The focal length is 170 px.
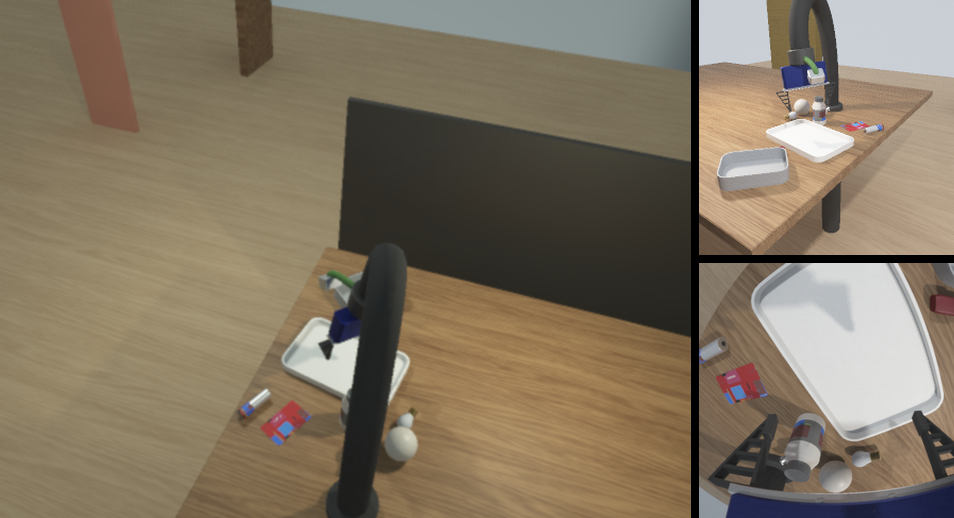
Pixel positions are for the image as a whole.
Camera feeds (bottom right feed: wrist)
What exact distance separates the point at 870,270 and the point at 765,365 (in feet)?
0.57

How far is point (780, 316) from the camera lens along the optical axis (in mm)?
176

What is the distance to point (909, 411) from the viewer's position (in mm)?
219

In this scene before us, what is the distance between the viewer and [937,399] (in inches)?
7.76

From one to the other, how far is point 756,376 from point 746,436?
146 millimetres

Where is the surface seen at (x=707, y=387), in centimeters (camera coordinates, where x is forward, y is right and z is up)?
(24.9, -21.3, 0.6)

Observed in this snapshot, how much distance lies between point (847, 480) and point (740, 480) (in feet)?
1.21

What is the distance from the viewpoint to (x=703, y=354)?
0.19 meters

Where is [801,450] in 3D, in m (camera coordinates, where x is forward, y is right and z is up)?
(0.187, -0.030, -0.070)

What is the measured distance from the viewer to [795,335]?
186 millimetres

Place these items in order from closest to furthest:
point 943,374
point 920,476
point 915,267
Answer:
point 915,267 < point 943,374 < point 920,476

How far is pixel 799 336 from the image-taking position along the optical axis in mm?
186

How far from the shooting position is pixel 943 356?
175mm

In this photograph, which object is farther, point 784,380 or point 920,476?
point 920,476

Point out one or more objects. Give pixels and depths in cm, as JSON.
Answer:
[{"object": "bottle", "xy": [804, 446], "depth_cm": 18.9}, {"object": "tray", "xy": [852, 342], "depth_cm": 18.2}, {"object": "battery", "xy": [710, 351], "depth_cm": 18.9}, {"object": "bulb", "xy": [864, 458], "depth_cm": 25.3}, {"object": "card", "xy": [741, 384], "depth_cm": 23.4}, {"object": "ball", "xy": [835, 476], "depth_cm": 25.0}]

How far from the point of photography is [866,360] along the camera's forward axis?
0.19 m

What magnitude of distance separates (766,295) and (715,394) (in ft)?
0.64
